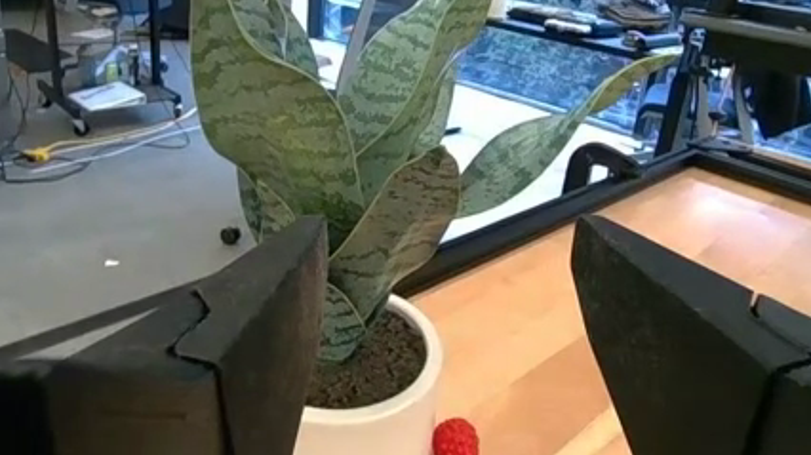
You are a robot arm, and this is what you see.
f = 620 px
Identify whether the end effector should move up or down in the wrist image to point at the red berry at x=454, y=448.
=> down
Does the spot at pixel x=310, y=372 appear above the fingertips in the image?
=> no
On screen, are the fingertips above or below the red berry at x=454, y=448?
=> above
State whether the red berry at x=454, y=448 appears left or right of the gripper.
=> right
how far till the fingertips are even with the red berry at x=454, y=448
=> ~137 mm
